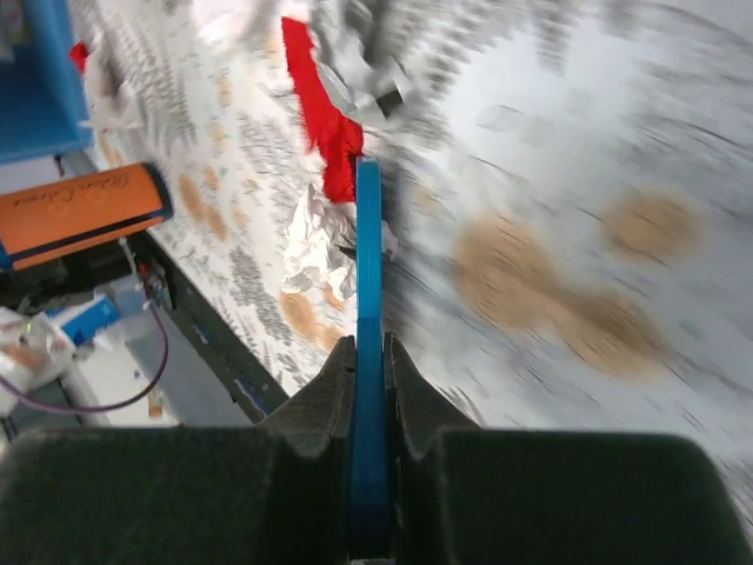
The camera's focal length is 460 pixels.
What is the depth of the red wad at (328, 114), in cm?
18.4
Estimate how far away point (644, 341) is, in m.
0.141
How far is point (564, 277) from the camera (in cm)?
15.2
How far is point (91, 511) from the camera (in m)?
0.031
